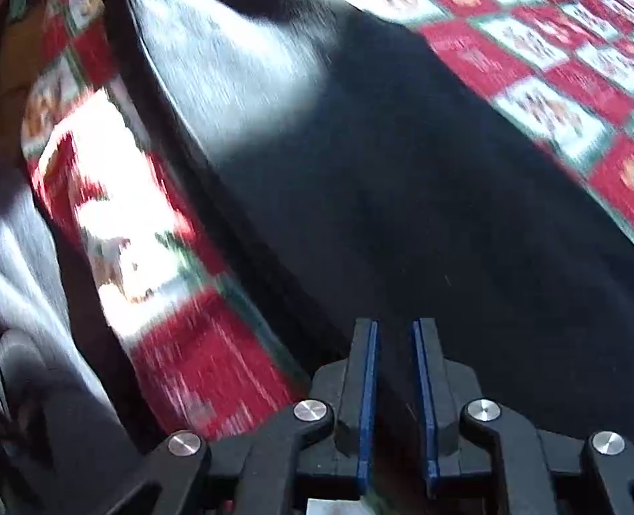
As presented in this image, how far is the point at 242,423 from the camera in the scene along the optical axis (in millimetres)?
150

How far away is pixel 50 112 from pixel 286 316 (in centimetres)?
23.4

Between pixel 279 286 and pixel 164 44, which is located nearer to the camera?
pixel 279 286

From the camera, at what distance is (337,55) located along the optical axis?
0.694 feet

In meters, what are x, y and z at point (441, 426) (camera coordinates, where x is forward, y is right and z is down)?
(0.075, 0.024, 0.034)

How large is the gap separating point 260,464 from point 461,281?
0.12 metres

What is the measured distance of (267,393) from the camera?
155 millimetres

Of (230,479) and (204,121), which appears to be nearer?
(230,479)

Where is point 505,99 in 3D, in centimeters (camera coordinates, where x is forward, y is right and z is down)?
(23.8, 12.4, -10.5)

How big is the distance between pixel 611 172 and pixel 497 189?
112 mm

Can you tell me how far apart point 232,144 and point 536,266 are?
5.97 inches

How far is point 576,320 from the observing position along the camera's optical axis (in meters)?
0.15

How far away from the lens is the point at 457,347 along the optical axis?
0.478ft

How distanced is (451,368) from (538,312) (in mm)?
78

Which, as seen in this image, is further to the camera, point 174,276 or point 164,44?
point 164,44

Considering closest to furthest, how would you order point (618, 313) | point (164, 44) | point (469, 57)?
point (618, 313), point (164, 44), point (469, 57)

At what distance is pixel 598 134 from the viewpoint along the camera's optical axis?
0.761 ft

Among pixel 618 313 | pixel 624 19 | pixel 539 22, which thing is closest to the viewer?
pixel 618 313

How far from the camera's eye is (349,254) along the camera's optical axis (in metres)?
0.17

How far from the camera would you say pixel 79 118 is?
0.22 metres

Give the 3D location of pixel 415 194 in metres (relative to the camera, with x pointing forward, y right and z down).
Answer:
(0.176, 0.043, -0.028)

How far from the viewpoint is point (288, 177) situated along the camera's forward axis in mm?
182

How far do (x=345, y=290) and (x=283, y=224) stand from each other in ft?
0.12
